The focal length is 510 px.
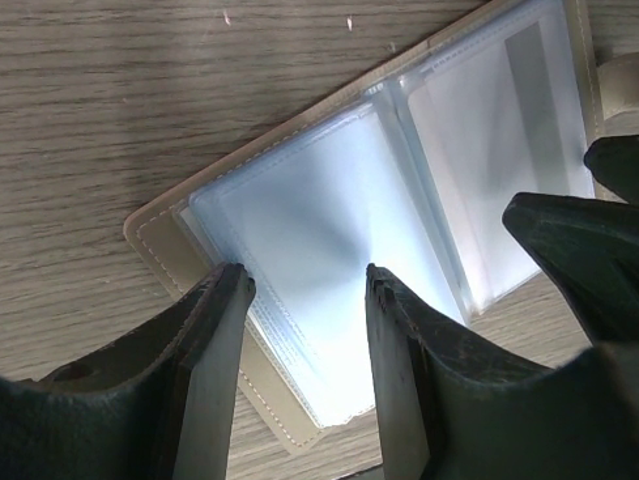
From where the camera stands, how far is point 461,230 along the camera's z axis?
0.173 metres

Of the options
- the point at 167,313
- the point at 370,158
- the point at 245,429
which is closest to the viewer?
the point at 167,313

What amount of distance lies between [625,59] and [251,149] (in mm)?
131

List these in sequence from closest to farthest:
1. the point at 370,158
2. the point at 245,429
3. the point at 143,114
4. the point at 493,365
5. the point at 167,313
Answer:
1. the point at 493,365
2. the point at 167,313
3. the point at 143,114
4. the point at 370,158
5. the point at 245,429

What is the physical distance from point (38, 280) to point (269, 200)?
0.064 m

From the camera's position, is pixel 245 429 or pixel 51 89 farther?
pixel 245 429

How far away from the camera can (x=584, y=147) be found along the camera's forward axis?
0.181 meters

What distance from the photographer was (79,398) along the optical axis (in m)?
0.044

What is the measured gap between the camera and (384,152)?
0.496 feet

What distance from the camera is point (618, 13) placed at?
0.175 metres

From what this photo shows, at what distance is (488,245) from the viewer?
18.0 centimetres

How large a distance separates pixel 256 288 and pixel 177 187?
0.125 ft

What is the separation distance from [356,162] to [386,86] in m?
0.023

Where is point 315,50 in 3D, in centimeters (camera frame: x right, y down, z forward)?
(-0.1, -5.2, 13.9)

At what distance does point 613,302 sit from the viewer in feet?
0.461

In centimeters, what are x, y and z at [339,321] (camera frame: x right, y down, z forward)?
(0.6, 2.6, 16.9)

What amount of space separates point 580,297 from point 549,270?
11 millimetres

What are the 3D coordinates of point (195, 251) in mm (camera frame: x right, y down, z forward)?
(-35, 3, 144)

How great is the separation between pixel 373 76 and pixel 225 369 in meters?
0.089

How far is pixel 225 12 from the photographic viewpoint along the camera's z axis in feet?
0.414

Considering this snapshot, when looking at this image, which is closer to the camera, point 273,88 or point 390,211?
point 273,88

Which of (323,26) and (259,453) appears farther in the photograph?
(259,453)

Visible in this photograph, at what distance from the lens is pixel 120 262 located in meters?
0.140
